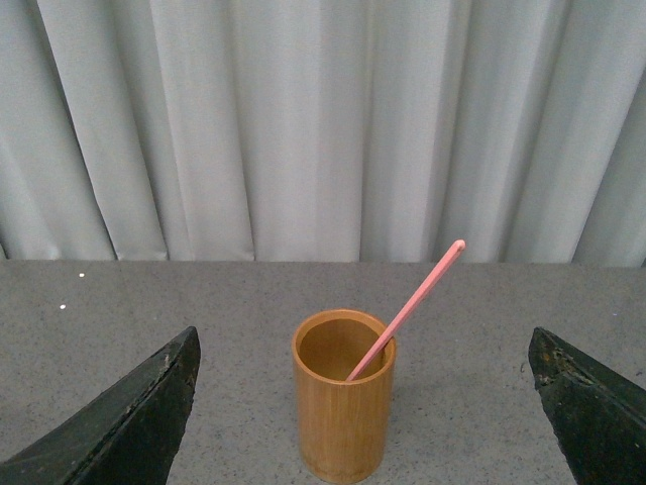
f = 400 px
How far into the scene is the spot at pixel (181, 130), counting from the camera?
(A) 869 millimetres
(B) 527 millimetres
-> B
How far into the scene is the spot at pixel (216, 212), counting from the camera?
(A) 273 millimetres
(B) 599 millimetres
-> B
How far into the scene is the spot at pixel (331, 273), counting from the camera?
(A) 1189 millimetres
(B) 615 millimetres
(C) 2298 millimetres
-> B
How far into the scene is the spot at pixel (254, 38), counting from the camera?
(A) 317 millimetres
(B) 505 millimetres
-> B
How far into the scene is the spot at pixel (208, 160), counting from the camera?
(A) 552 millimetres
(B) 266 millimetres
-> A
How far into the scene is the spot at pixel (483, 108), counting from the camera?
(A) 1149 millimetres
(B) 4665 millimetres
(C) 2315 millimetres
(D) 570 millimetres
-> D
